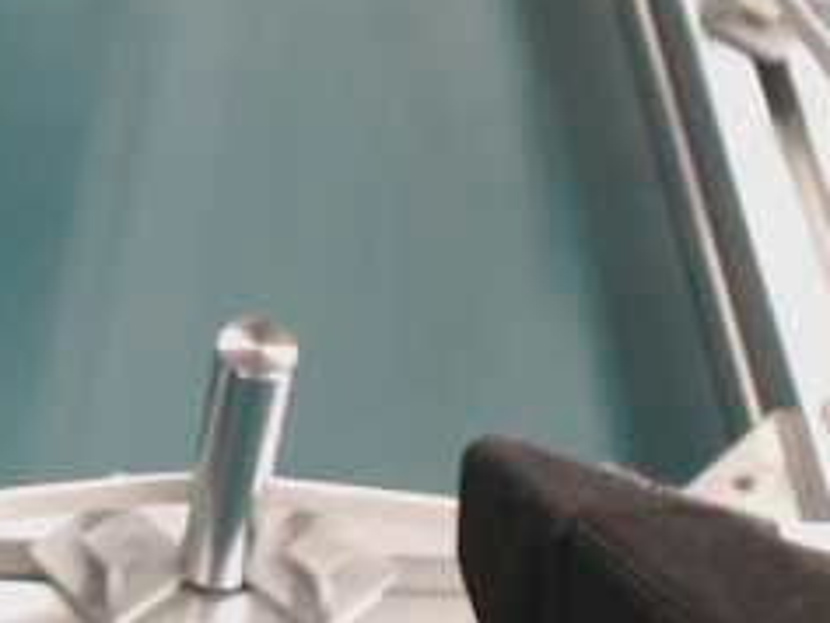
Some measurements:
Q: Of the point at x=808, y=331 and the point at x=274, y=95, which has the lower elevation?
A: the point at x=274, y=95
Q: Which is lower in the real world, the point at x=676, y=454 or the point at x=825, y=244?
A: the point at x=676, y=454
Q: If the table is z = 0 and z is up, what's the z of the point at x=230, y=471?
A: approx. 59 mm
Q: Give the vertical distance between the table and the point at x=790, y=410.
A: approx. 26 mm
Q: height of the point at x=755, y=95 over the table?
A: approx. 28 mm
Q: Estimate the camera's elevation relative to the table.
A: approx. 319 mm
